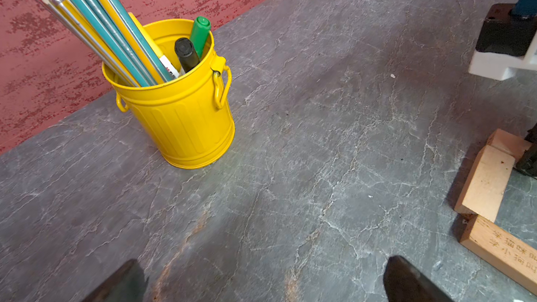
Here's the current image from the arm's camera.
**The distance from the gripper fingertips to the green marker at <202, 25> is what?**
18.3 cm, roughly.

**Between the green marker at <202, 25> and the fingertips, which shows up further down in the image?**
The fingertips are further down in the image.

